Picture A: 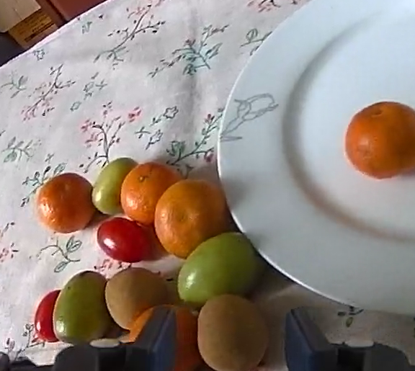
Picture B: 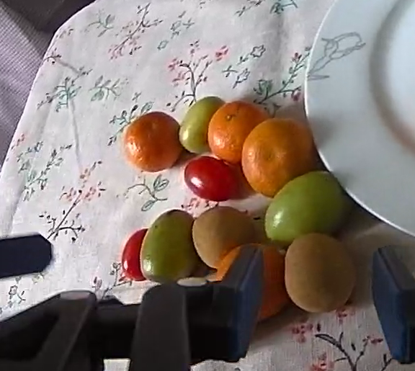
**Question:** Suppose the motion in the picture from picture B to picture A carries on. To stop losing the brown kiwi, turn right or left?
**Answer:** left

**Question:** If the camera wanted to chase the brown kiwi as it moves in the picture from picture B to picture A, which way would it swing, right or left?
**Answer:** left

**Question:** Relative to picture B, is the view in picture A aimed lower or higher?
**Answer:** higher

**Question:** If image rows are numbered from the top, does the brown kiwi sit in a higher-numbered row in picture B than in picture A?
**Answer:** no

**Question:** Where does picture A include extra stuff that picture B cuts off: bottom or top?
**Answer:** top

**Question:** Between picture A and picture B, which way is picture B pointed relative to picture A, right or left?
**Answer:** left

